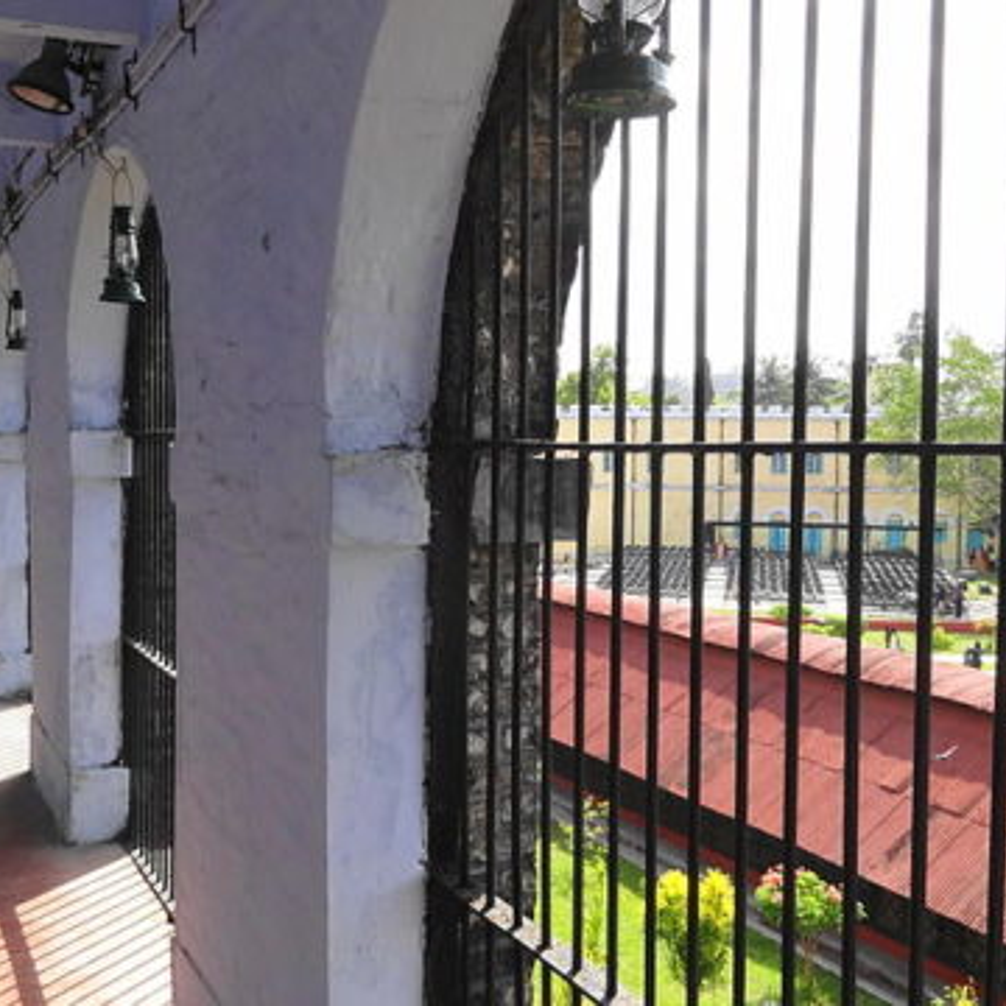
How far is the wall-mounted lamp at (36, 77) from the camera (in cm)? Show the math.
Edge pixels: (50, 39), (51, 114)
Physical size ≈ 31.4 cm
Apparent size = √((51 − 50)² + (114 − 39)²) = 75 px
Focal length ≈ 1270 px
Depth = focal length × physical size ÷ apparent size = 1270 × 31.4 ÷ 75 = 531.7 cm
